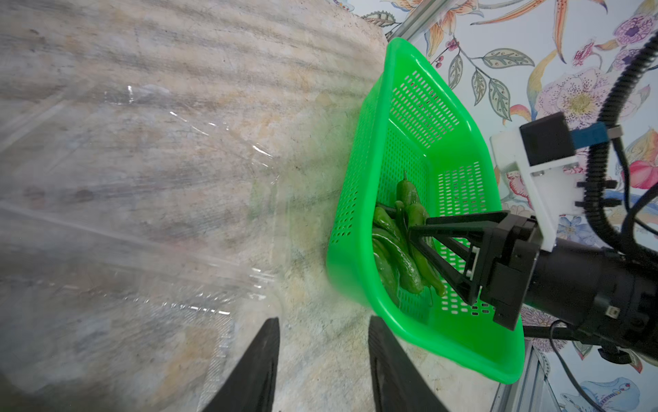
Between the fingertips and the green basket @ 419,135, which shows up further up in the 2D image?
The green basket @ 419,135.
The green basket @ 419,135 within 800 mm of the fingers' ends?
Yes.
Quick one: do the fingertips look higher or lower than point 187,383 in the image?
Higher.
